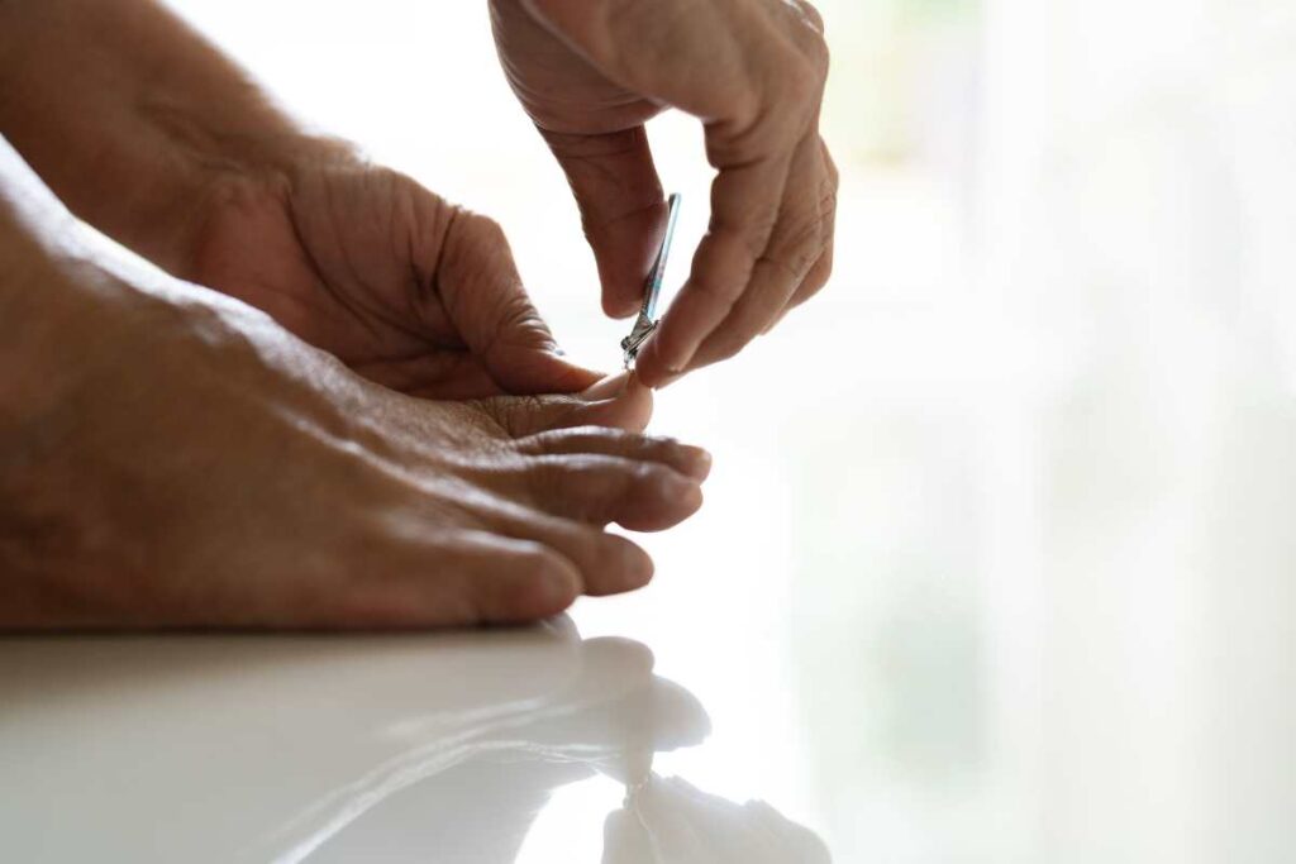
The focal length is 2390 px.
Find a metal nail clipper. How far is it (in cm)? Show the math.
Position in the image: (652, 290)
Endpoints: (629, 368), (680, 196)
Apparent size = √((680 - 629)² + (368 - 196)²) = 179 px
Real size ≈ 4.8 cm
Distance = focal length × real size / apparent size = 2390 × 4.8 / 179 = 64.1 cm
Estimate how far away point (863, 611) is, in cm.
53.6
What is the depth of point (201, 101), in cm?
69.0
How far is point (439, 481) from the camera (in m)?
0.536
